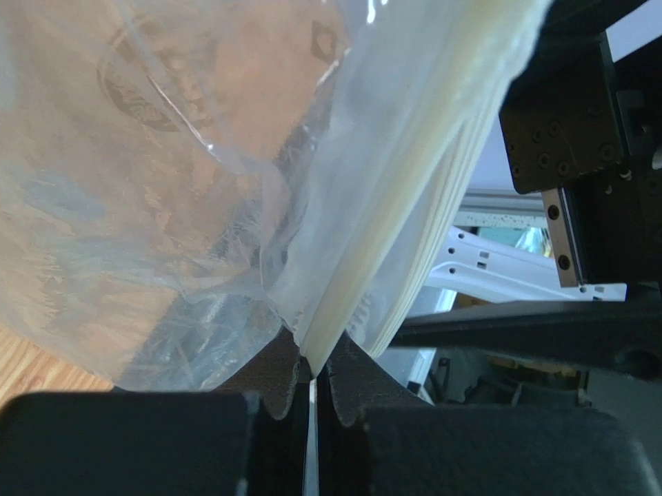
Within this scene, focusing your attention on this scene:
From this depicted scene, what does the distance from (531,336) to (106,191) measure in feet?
0.91

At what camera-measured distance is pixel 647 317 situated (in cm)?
11.6

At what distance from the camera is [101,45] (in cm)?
27.6

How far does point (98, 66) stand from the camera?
10.98 inches

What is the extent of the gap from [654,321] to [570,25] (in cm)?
8.4

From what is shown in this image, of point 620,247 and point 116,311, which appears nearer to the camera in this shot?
point 620,247

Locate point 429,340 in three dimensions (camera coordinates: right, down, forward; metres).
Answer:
(0.031, 0.029, 0.141)

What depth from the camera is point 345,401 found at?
0.226ft

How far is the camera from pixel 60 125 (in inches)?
11.13

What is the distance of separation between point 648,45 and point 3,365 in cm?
37.5

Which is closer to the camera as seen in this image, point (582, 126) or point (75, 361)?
point (582, 126)

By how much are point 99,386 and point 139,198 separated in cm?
15.7

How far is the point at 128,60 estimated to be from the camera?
0.28 meters

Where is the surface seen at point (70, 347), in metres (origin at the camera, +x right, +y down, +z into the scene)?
(-0.190, 0.073, 0.317)

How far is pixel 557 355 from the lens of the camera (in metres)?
0.13

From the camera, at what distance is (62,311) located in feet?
1.01

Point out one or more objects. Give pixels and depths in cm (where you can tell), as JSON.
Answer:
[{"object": "zipper", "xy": [407, 196]}, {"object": "zip-top bag", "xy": [128, 207], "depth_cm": 30.3}]

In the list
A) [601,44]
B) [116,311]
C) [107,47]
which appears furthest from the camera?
[116,311]
